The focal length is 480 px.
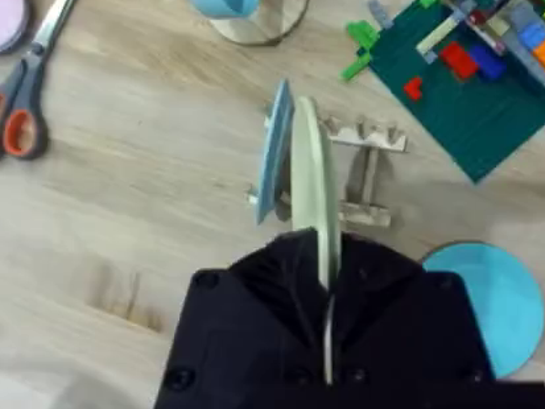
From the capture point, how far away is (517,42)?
342mm

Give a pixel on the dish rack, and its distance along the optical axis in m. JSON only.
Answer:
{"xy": [350, 189], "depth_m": 0.428}

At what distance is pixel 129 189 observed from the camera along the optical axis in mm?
475

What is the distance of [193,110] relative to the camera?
1.535 feet

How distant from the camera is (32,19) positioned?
513 millimetres

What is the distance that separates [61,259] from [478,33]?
425 mm

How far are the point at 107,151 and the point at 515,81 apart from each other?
380mm

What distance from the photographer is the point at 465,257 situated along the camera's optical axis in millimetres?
396

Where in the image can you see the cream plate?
(314, 189)

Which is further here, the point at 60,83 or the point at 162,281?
the point at 60,83

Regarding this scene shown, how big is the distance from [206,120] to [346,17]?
161 millimetres

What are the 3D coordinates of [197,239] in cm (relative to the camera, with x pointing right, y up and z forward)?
(-6.9, -3.2, 45.6)

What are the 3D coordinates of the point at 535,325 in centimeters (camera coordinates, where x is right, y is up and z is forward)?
(21.6, -10.0, 37.8)

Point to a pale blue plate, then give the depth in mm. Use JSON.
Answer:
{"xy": [277, 149], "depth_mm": 332}

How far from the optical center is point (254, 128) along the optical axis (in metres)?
0.453

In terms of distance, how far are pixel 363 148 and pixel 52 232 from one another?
1.012ft

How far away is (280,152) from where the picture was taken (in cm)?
34.0

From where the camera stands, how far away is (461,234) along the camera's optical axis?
404 mm

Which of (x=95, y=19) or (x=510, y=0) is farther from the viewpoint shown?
(x=95, y=19)

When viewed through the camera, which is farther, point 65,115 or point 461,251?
point 65,115
